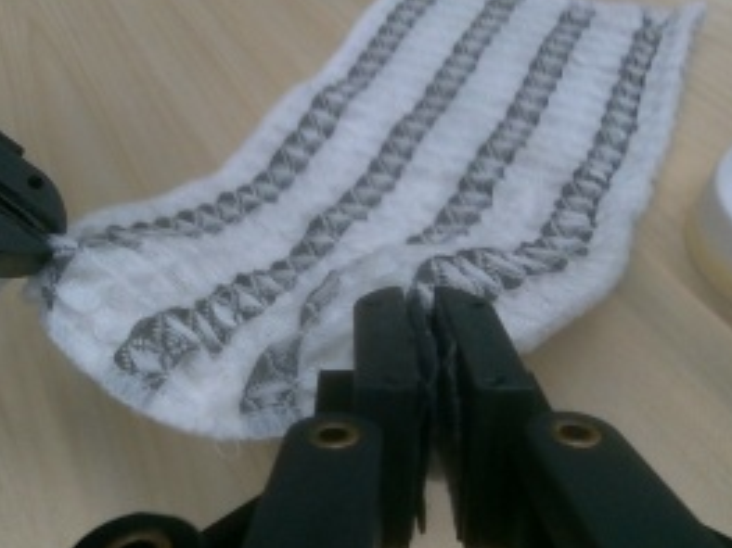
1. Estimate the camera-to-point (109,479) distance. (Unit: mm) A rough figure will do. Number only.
155
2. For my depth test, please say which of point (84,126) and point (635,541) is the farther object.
point (84,126)
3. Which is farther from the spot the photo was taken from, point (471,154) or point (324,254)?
point (471,154)
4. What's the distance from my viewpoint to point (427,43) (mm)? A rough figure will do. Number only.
269
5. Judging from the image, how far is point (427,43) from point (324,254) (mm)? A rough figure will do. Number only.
133
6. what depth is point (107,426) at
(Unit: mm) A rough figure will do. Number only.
164
